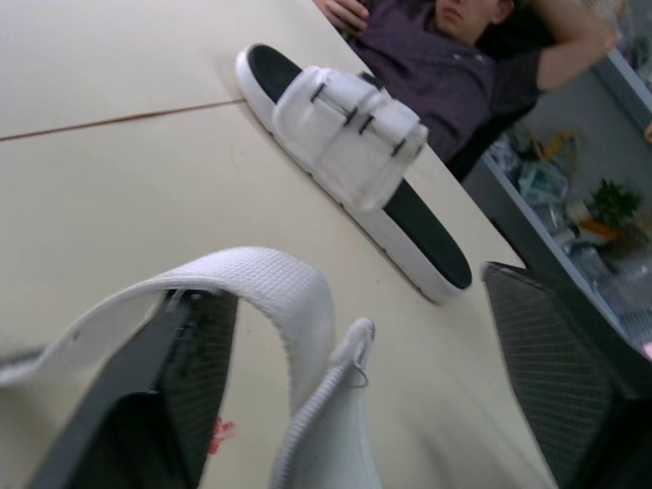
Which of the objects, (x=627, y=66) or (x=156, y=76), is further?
(x=627, y=66)

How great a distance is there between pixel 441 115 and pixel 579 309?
0.915 meters

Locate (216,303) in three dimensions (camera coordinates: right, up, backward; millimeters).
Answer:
(-21, -11, -75)

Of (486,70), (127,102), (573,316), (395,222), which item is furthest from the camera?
(486,70)

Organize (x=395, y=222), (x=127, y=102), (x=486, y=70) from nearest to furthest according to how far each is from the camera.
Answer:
(x=127, y=102) < (x=395, y=222) < (x=486, y=70)

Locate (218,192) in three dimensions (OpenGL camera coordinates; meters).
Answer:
(-0.059, 0.028, -0.217)

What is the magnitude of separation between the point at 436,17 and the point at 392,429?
0.944 m

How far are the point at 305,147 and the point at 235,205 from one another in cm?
7.7

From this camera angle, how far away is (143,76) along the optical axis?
0.221m

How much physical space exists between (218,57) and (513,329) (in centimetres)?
28.1

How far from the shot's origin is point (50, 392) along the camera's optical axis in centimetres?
11.5

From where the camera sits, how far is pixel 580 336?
65 mm

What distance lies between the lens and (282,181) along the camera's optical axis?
10.43 inches

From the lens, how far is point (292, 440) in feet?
0.259

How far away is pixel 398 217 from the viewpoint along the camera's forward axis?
0.306 m

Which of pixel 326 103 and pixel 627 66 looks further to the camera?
pixel 627 66

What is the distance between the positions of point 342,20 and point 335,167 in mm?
623

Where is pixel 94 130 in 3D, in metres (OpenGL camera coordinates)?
(-0.105, 0.051, -0.178)

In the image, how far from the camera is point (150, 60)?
233 millimetres

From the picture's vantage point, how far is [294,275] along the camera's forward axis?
84mm

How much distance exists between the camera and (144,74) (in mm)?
222

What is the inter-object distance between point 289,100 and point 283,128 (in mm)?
19

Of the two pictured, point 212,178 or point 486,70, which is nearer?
point 212,178
